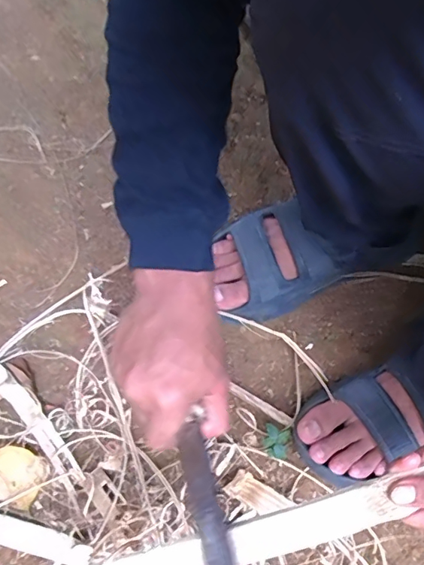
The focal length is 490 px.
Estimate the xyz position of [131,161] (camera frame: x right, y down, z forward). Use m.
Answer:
(-0.051, -0.076, 0.339)

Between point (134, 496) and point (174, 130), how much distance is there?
0.365 m

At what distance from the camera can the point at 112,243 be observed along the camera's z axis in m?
0.613

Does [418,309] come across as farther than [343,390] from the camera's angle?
Yes

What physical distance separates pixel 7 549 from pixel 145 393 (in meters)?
0.311

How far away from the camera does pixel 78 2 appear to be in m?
0.748

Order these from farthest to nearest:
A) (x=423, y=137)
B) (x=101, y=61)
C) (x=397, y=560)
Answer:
(x=101, y=61), (x=397, y=560), (x=423, y=137)

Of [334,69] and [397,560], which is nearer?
[334,69]

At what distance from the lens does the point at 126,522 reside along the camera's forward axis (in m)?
0.475

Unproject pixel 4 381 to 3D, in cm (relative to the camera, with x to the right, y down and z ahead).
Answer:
(-22.5, 11.0, 53.7)

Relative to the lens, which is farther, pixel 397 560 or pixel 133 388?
pixel 397 560

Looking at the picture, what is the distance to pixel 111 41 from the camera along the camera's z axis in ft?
1.138

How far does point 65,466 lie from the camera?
1.653ft

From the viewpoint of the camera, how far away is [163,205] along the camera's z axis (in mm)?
336

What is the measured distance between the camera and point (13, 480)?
1.666 feet

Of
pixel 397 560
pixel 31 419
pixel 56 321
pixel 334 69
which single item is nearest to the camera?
pixel 334 69

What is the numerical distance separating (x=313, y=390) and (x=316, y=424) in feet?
0.234

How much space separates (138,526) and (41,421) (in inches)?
6.02

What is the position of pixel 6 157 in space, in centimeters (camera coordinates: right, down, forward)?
(-25.4, -15.0, 66.3)

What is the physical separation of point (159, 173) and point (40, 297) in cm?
31.7

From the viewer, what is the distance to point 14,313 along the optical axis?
0.585m

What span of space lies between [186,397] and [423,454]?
0.166 metres

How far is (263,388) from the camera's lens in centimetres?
52.1
